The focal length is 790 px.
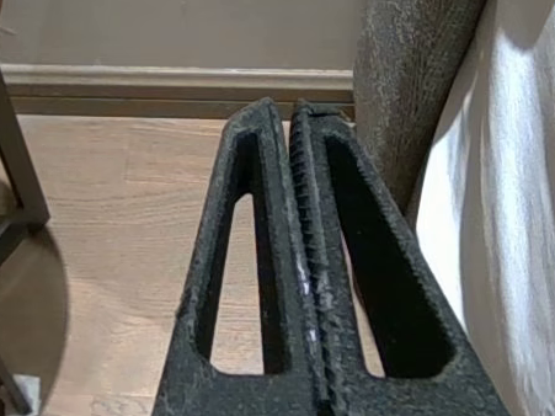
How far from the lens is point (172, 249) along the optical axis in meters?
1.059

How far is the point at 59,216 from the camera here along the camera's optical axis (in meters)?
1.097

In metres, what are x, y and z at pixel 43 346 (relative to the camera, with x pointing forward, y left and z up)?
(0.961, 0.292, -0.172)

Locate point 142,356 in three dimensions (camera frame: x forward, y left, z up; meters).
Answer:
(0.959, 0.167, -0.181)

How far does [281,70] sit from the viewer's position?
3.527 ft

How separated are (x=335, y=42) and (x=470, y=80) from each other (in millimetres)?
596

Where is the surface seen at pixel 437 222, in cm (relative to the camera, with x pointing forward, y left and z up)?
(49.7, -9.8, -0.8)

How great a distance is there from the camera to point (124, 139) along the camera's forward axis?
3.927ft

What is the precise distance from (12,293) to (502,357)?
0.760 m

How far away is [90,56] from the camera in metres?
1.079

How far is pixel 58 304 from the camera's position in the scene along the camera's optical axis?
3.283 ft

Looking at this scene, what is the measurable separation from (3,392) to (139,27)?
495 millimetres

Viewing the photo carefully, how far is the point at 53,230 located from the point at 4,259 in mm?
93

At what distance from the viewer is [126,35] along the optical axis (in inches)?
40.98

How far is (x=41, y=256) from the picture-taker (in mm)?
1049

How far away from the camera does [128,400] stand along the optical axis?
3.028 feet
